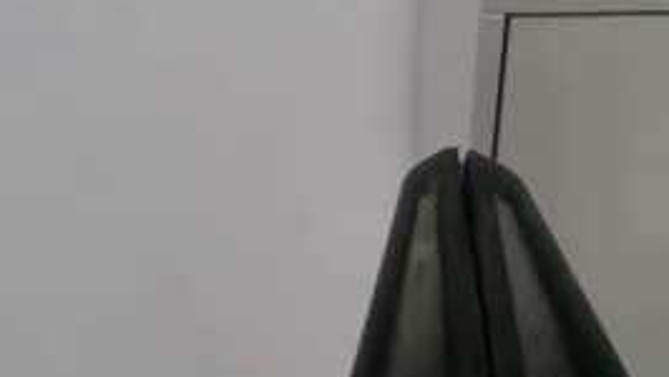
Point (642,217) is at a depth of 31.8 centimeters.
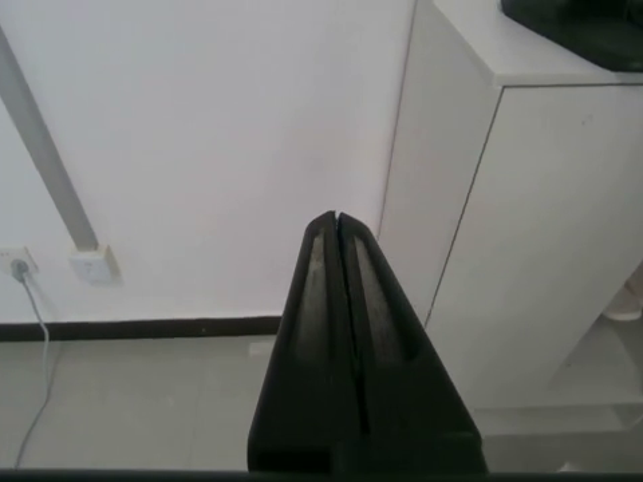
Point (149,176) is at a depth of 64.8 centimeters.
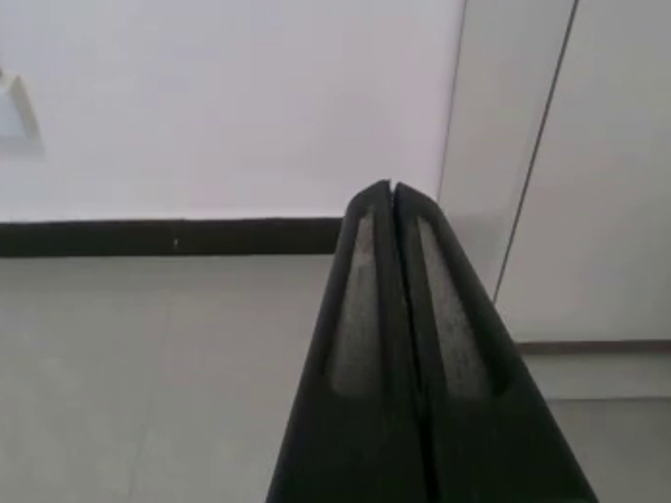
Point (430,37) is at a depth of 64.5 centimeters.
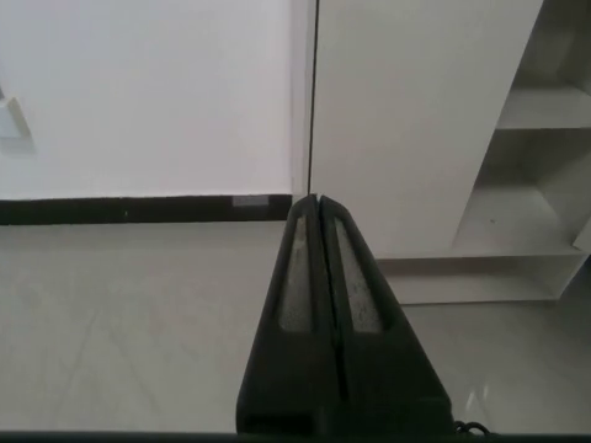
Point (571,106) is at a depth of 58.1 centimeters.
